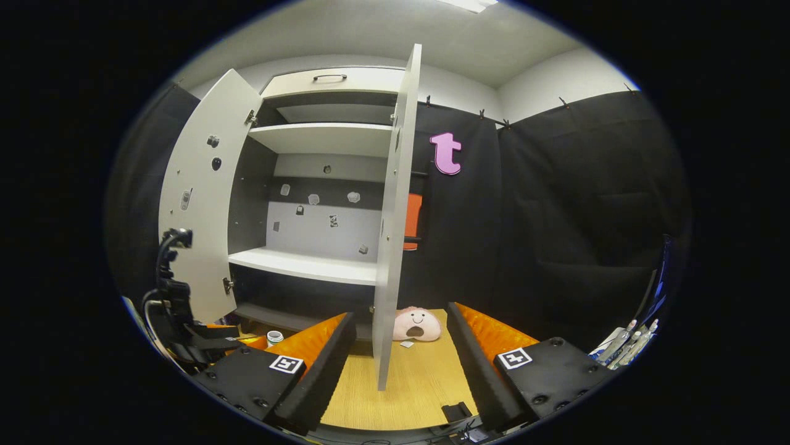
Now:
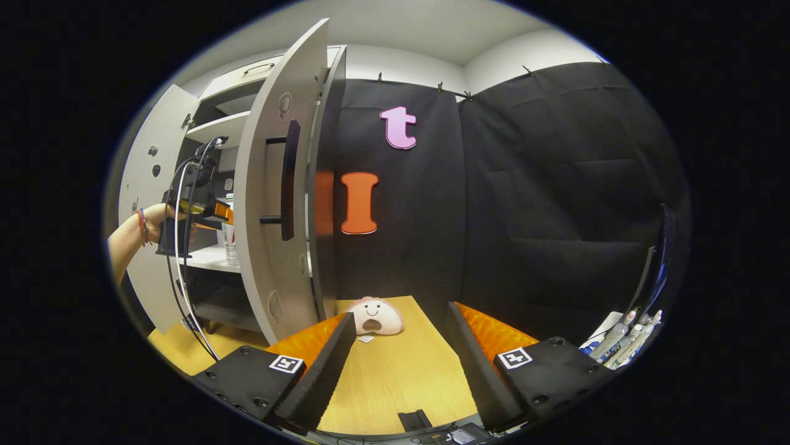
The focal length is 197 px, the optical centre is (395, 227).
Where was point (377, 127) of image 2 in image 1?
[426, 151]
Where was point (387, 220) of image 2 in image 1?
[431, 239]
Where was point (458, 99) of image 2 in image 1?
[497, 126]
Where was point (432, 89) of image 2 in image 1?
[475, 116]
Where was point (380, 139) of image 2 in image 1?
[429, 163]
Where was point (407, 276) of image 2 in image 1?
[443, 291]
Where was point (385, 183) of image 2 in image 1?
[430, 205]
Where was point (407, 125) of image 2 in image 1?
[454, 151]
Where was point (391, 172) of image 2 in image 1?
[437, 195]
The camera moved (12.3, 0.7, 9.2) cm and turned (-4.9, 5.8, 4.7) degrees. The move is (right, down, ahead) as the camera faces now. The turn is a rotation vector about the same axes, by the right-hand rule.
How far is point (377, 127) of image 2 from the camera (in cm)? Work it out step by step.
Match in image 1: (426, 151)
Lens distortion: too large to triangulate
Estimated depth ≈ 84.9 cm
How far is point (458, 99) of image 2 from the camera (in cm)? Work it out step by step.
Match in image 1: (497, 126)
Lens distortion: too large to triangulate
Estimated depth ≈ 96.6 cm
